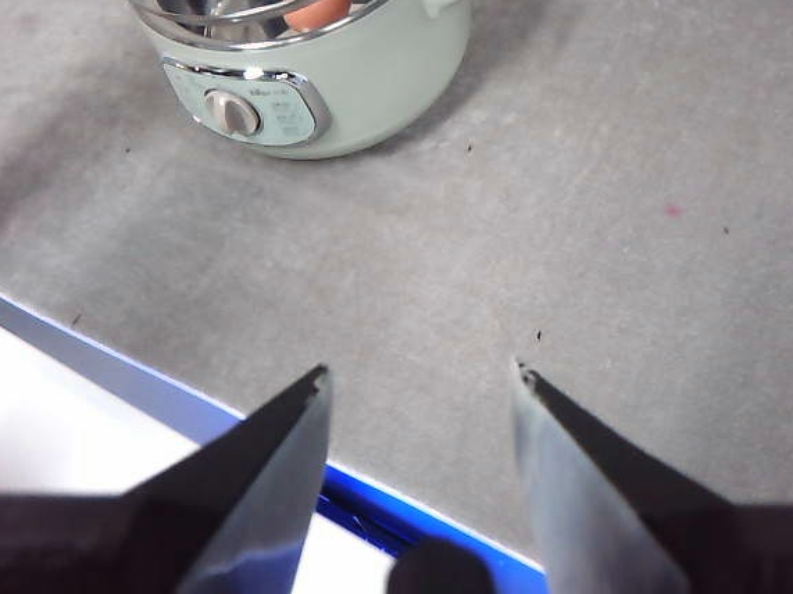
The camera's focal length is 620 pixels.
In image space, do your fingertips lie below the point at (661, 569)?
No
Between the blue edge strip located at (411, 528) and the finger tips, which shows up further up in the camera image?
The finger tips
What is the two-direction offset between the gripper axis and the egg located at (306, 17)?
Left by 8.6 centimeters, up by 7.1 centimeters
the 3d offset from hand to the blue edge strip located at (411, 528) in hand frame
Left by 1.2 centimeters, down by 22.0 centimeters, forward by 19.4 centimeters
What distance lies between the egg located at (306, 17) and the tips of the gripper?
37.9 centimeters
